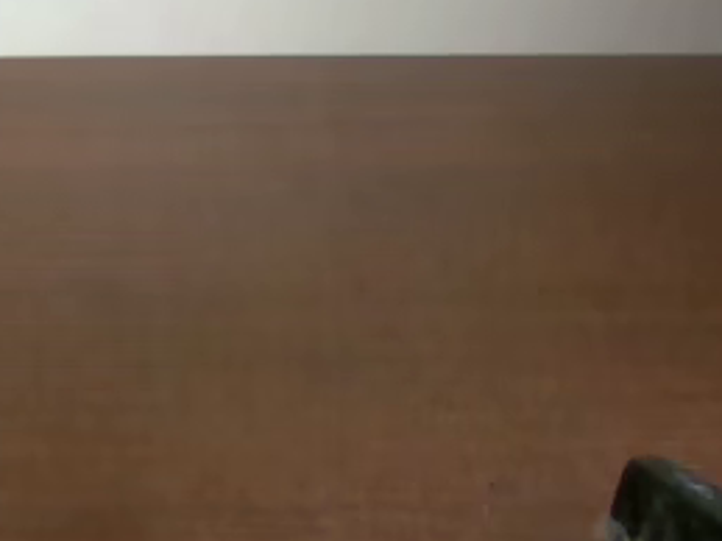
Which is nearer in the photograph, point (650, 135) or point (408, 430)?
point (408, 430)

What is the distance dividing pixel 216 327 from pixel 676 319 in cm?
20.1

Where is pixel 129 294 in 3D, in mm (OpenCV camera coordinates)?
(-103, 11, 394)

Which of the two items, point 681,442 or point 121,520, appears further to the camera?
point 681,442

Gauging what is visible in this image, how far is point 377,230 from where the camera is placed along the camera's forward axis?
459 mm

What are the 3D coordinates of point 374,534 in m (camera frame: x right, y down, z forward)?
(0.003, 0.085, 0.313)

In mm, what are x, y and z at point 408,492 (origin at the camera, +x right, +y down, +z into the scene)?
(14, 75, 329)

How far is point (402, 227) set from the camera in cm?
46.5

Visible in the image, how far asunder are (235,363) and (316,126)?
0.704 feet

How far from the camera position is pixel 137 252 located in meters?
0.42

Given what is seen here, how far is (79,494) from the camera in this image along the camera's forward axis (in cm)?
30.3

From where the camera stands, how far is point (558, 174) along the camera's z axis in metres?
0.53

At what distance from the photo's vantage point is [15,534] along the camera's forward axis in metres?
0.29

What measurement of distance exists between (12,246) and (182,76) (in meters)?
0.21

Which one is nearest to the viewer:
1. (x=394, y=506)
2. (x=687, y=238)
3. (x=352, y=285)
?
(x=394, y=506)

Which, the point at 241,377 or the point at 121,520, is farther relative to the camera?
the point at 241,377

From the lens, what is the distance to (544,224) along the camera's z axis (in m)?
0.48

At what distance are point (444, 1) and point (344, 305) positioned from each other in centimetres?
30.3

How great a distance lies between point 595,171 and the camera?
0.54 m

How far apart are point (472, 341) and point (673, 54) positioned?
387 millimetres

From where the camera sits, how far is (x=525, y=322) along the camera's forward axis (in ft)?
1.37

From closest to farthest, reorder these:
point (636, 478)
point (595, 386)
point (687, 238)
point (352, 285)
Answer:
point (636, 478), point (595, 386), point (352, 285), point (687, 238)

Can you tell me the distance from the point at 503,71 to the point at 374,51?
0.285ft
